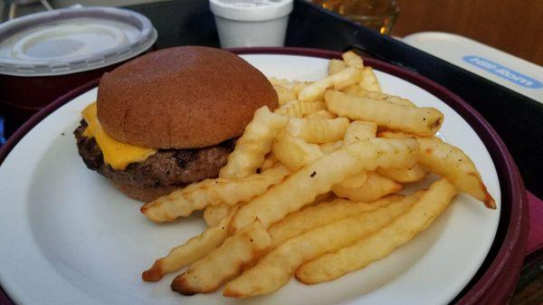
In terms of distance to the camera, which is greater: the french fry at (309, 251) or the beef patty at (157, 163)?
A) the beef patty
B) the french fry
A
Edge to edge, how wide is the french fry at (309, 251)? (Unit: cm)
1.3 centimetres
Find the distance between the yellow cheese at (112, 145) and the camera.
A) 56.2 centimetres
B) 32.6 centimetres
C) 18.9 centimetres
B
